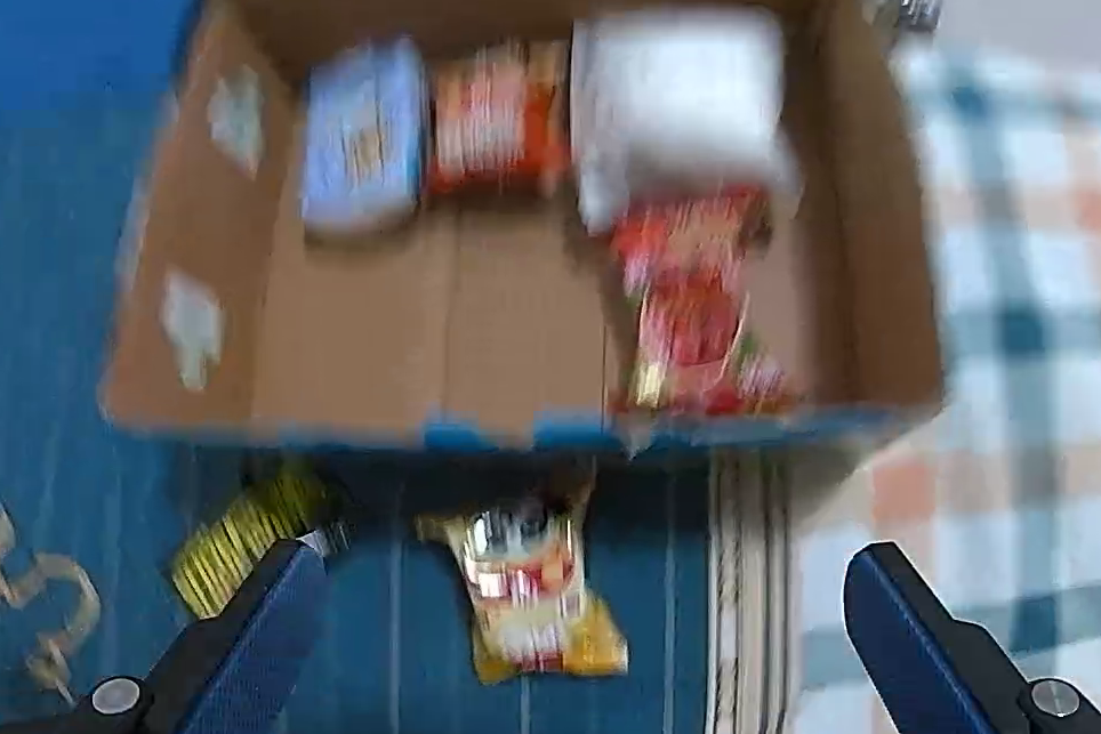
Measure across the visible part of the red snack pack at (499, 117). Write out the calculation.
Physical size ≈ 6.7 cm
Opposite edges: (433, 119), (562, 117)
Apparent size = √((562 - 433)² + (119 - 117)²) = 129 px
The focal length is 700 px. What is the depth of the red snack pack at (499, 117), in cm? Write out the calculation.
Depth = focal length × physical size / apparent size = 700 × 6.7 / 129 = 36.4 cm
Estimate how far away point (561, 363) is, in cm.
34.6
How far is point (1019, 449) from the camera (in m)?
0.302
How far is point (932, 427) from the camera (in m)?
0.312
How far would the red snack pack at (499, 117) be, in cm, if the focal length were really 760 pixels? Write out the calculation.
Depth = focal length × physical size / apparent size = 760 × 6.7 / 129 = 39.5 cm
